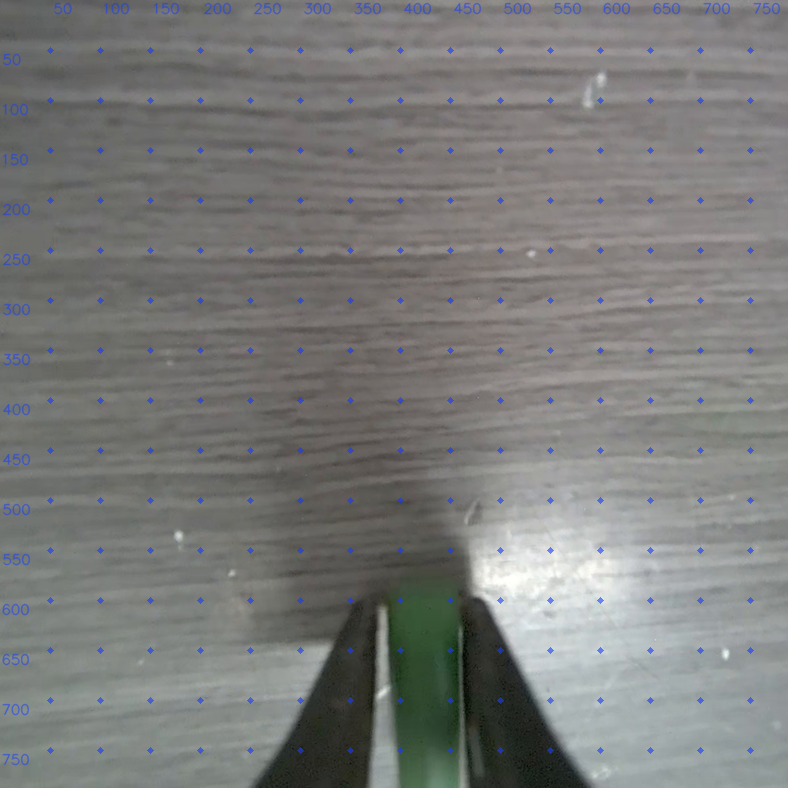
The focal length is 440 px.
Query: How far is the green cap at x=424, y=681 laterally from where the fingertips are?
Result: Right: 0.2 centimetres
